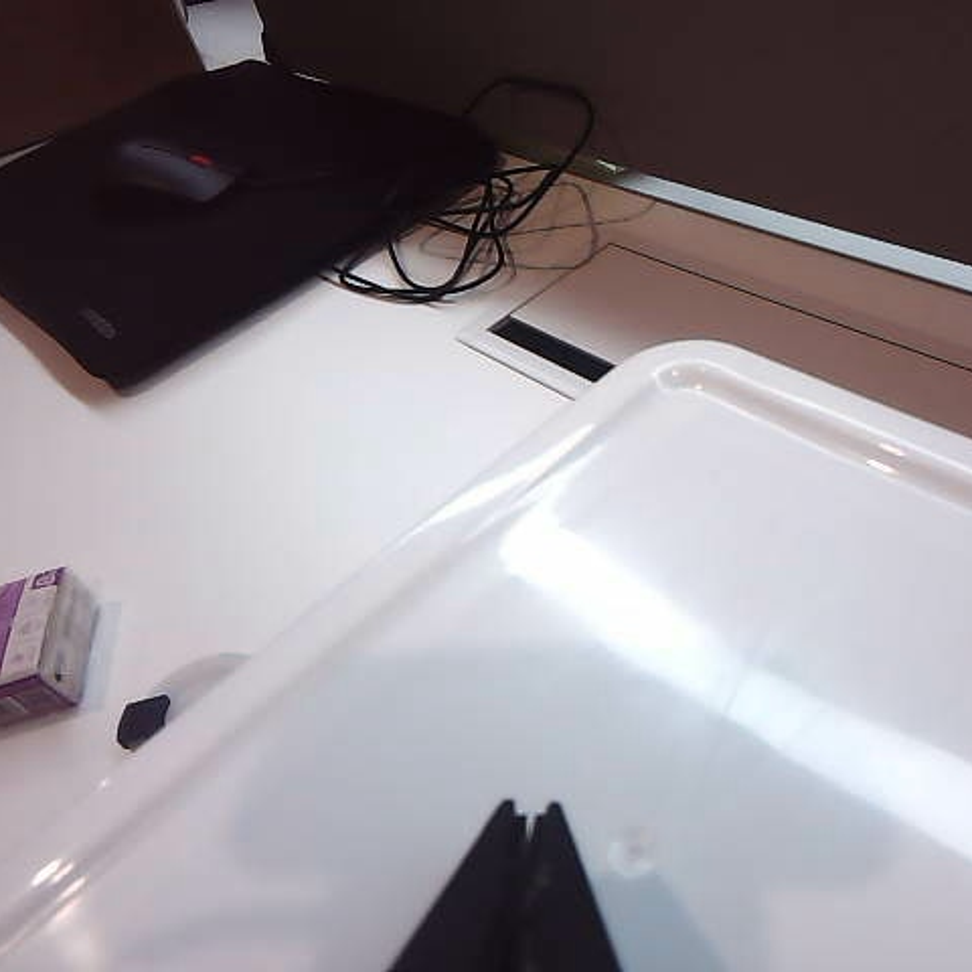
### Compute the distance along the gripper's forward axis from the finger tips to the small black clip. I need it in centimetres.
16.3

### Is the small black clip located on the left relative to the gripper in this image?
yes

